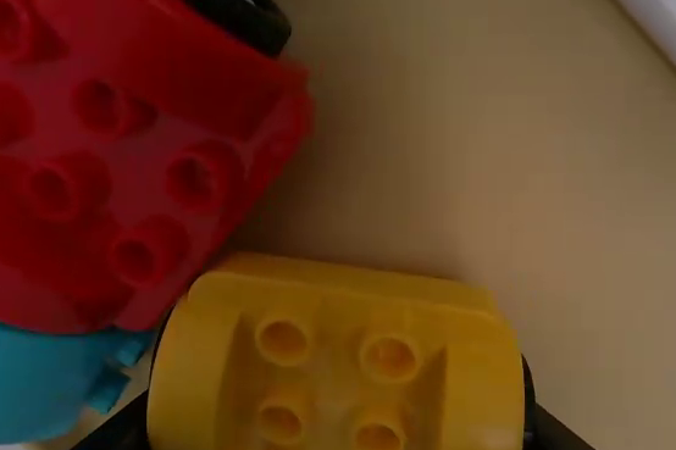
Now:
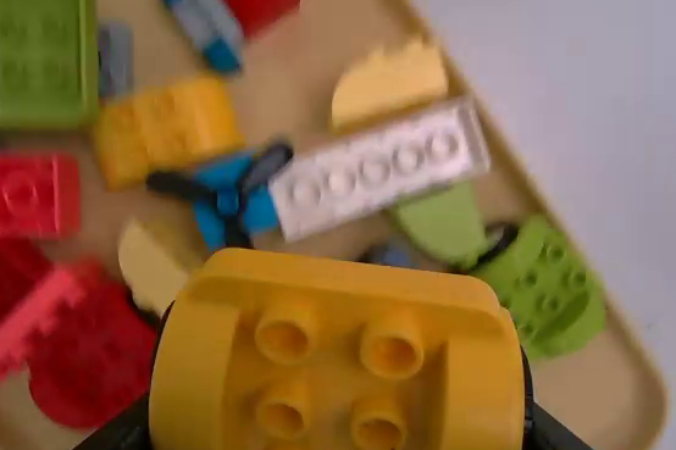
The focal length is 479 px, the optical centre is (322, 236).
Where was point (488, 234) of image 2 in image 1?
out of view
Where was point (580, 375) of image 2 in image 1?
out of view
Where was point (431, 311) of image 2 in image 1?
moved
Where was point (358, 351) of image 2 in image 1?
moved
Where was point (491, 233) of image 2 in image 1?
out of view
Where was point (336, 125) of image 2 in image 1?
out of view
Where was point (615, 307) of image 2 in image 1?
out of view
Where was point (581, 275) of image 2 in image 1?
out of view
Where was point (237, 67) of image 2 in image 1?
out of view
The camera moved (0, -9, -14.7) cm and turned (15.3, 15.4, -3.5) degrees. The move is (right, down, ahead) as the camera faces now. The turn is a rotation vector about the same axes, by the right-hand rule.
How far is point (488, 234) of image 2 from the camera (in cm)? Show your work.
In image 1: out of view, so can't triangulate
Depth: about 20.4 cm
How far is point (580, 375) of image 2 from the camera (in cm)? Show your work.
In image 1: out of view, so can't triangulate
Depth: about 23.7 cm
